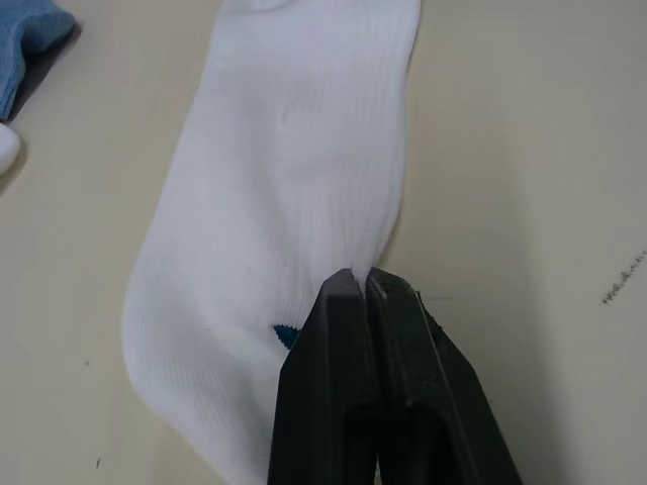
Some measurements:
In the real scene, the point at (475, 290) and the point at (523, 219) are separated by 2.5 centimetres, point to point.
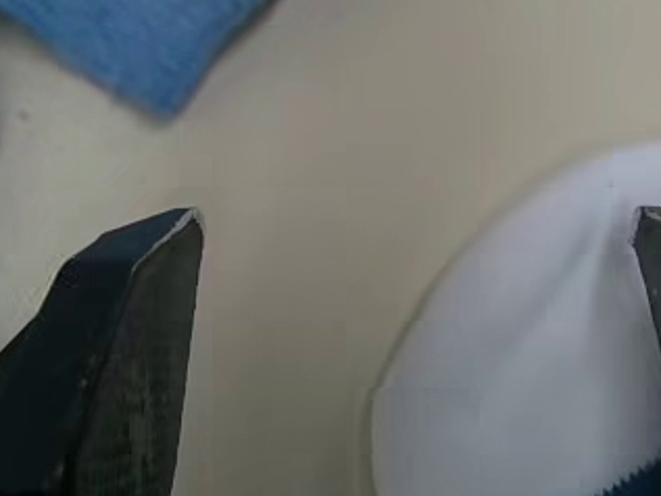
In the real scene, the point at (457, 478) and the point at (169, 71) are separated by 7.0 centimetres, point to point.
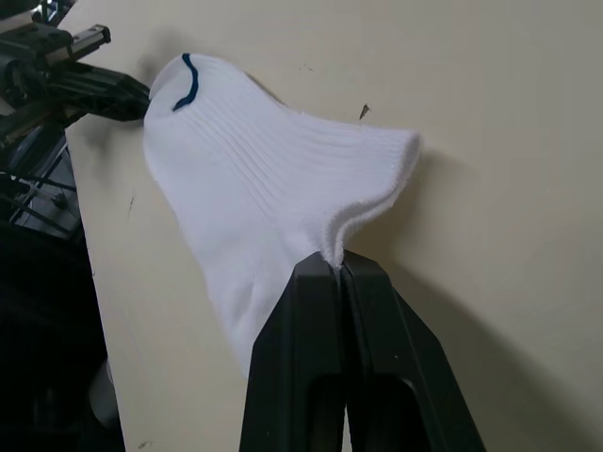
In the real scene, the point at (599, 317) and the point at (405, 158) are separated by 6.5 centimetres, point to point.
